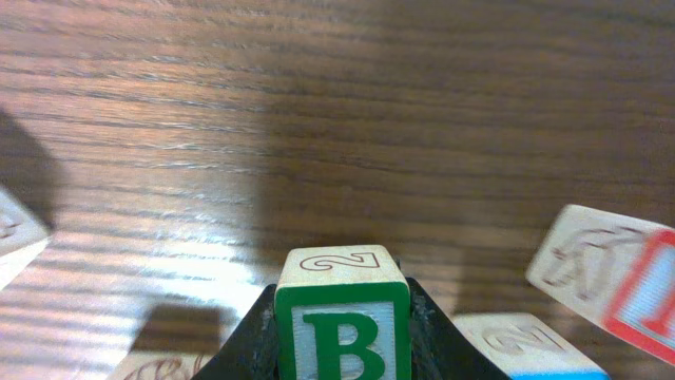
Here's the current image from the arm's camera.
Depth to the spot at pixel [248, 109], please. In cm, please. 10.4
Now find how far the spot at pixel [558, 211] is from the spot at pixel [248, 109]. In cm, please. 10.8
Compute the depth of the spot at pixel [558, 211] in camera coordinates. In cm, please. 11.6
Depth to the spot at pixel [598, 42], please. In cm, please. 11.0
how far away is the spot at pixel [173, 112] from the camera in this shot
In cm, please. 10.2
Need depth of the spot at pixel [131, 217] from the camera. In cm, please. 10.5
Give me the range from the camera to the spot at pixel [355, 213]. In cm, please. 11.0
